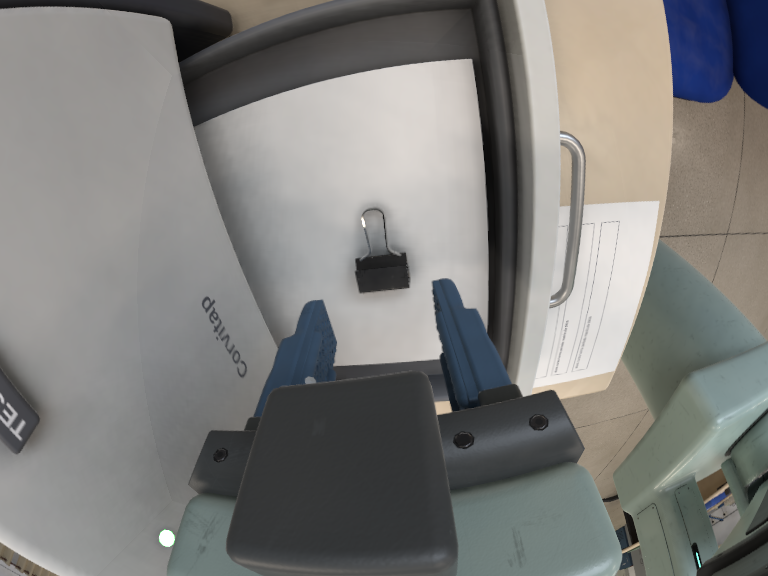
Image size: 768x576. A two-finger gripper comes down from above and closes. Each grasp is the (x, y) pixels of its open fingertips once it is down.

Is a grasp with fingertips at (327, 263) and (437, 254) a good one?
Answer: Yes

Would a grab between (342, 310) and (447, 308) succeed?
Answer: No

